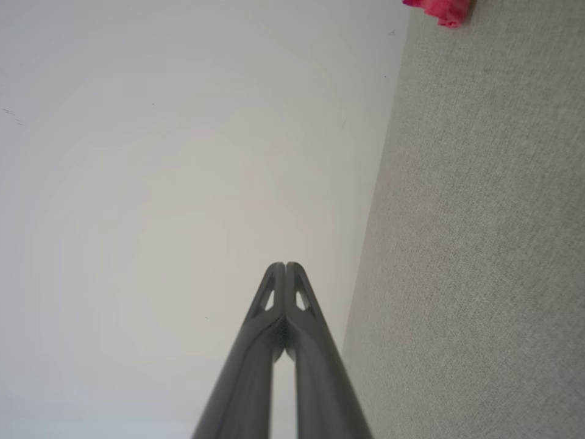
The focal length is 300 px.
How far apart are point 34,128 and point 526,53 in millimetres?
628

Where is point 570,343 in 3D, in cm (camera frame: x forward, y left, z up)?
(13.3, -12.4, -5.5)

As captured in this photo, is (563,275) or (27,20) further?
(27,20)

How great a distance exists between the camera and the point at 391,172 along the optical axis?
1.116ft

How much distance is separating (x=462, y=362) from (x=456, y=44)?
0.224 m

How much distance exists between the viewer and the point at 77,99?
0.459 meters

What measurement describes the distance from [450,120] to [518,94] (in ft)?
0.205

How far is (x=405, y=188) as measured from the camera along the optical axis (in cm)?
29.6

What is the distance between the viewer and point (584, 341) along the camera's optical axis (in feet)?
0.419

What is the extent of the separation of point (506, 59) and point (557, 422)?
189 mm

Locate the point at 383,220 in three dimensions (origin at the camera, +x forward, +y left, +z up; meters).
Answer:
(0.353, -0.105, -0.001)

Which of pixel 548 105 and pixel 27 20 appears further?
pixel 27 20

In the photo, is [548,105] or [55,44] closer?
[548,105]

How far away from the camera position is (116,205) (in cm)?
53.9

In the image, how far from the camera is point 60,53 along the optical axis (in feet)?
1.409

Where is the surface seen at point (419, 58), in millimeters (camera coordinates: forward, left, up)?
(282, -119, 150)

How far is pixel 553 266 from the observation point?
0.141 m

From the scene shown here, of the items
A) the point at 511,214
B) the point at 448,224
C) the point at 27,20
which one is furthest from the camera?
the point at 27,20

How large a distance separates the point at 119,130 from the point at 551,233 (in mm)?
559

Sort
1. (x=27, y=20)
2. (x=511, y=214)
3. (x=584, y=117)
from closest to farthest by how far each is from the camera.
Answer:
(x=584, y=117) → (x=511, y=214) → (x=27, y=20)

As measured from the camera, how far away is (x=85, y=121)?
1.554 ft

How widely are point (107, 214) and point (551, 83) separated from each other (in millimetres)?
617

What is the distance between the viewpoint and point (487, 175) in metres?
0.184
